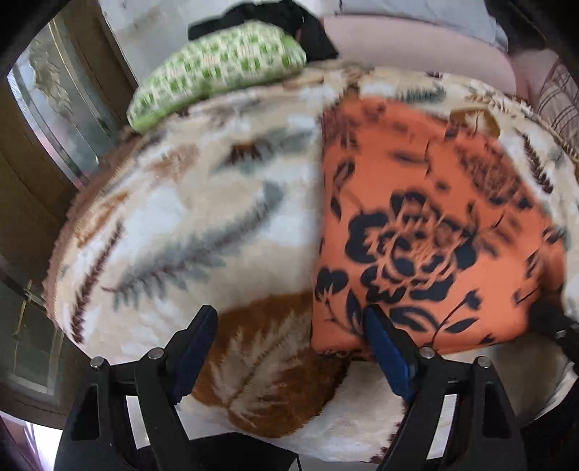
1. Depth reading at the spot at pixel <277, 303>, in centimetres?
Roughly 15.7cm.
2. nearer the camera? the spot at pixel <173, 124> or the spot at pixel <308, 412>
The spot at pixel <308, 412>.
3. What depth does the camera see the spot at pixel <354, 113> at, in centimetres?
Roughly 21.5cm.
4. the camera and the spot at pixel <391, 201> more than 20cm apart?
No.
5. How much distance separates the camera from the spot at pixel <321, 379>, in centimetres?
Roughly 12.7cm.
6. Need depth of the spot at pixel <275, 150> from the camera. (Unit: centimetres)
Roughly 27.0cm.
